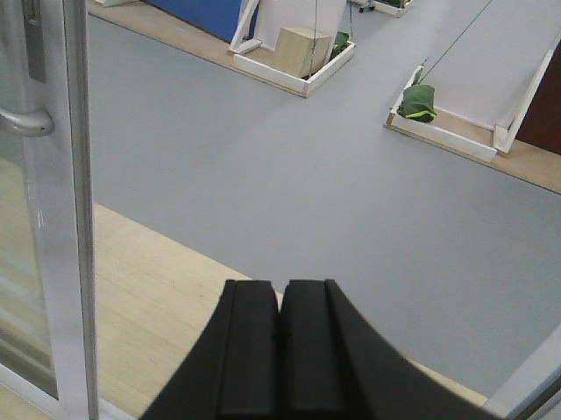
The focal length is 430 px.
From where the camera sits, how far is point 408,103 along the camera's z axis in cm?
257.2

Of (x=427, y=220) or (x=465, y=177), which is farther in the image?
(x=465, y=177)

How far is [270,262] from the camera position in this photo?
148.4 cm

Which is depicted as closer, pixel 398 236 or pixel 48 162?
pixel 48 162

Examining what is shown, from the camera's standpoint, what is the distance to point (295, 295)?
0.337ft

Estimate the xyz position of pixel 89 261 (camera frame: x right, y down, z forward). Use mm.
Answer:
(-284, 102, 657)

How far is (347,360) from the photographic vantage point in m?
0.081

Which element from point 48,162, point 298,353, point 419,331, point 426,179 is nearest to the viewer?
point 298,353

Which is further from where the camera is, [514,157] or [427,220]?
[514,157]

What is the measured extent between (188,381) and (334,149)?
7.202ft

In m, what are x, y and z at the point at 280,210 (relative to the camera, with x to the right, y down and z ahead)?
(0.007, 0.068, 1.730)

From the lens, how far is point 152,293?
126.4 centimetres

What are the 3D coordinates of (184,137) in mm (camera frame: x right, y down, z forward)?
(-436, -257, 2008)

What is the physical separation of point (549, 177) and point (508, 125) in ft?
1.629

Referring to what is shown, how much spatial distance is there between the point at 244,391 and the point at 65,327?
0.768m

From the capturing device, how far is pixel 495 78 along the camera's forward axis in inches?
109.22

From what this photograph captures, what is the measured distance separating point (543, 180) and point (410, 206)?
1050mm

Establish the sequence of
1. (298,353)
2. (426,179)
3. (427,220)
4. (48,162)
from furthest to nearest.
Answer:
(426,179) → (427,220) → (48,162) → (298,353)

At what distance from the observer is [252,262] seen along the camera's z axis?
146.5cm

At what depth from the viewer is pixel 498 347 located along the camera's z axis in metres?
1.415

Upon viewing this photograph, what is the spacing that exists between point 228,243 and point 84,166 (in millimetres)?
986

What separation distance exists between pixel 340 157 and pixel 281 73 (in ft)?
2.664

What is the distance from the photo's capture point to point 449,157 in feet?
8.022
